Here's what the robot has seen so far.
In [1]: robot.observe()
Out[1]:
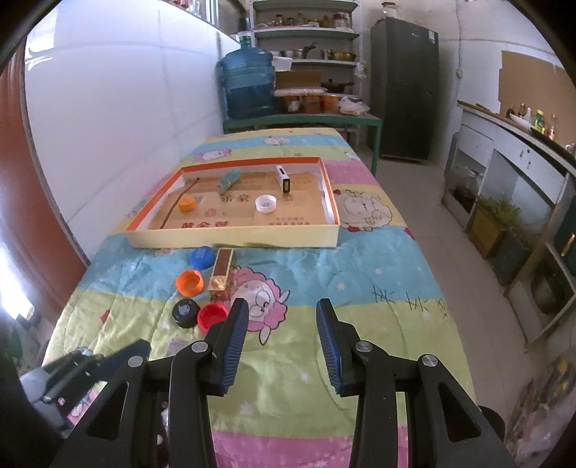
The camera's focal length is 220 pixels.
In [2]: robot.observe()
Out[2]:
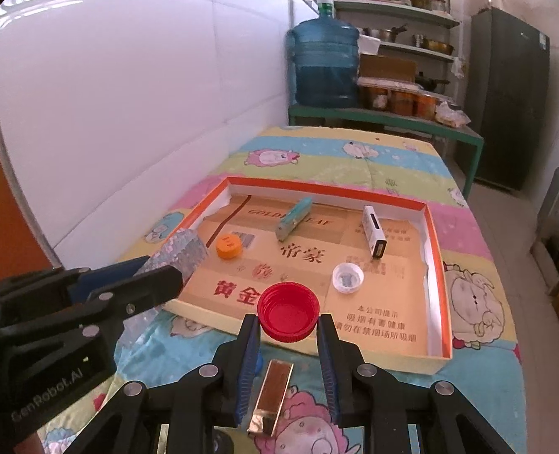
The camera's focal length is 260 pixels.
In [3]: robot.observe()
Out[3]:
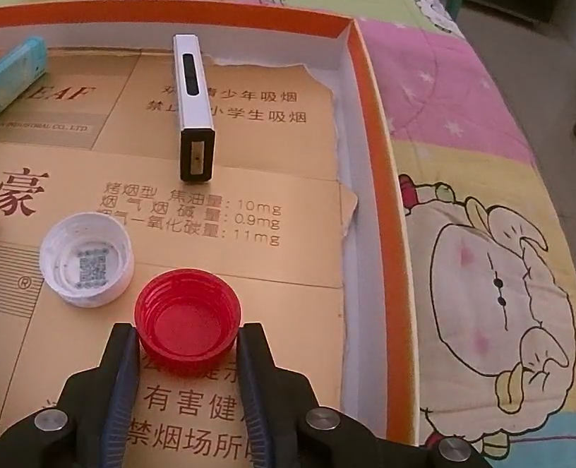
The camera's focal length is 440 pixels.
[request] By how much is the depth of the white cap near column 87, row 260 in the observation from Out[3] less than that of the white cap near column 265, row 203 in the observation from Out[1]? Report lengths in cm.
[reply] 20.2
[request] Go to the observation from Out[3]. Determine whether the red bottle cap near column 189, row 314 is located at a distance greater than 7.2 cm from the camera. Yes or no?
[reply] Yes.
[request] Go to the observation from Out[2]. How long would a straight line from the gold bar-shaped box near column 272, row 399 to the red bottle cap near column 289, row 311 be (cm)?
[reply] 8.2
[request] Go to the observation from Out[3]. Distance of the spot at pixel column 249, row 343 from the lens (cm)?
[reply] 11.2
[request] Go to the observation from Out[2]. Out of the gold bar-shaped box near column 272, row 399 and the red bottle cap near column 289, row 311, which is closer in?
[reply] red bottle cap
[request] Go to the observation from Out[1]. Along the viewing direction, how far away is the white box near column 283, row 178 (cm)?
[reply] 34.8
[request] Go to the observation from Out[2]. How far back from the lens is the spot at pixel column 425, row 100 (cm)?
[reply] 82.8
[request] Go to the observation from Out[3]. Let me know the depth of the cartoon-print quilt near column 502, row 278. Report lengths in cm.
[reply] 16.5
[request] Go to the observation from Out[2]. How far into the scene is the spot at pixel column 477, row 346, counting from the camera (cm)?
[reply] 17.1
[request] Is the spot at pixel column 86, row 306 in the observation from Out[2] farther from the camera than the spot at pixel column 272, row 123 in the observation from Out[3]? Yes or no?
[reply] No.
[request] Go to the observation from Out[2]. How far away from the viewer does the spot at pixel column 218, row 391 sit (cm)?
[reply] 6.8
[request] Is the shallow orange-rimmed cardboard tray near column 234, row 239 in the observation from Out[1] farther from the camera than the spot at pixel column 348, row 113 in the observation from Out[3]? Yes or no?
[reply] Yes.
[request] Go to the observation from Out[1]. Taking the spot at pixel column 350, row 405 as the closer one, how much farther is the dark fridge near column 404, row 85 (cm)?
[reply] 124.6
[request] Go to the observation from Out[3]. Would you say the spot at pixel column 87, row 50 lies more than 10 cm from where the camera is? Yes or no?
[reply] Yes.
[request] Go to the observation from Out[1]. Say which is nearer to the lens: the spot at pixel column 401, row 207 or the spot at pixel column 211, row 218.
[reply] spot at pixel column 211, row 218
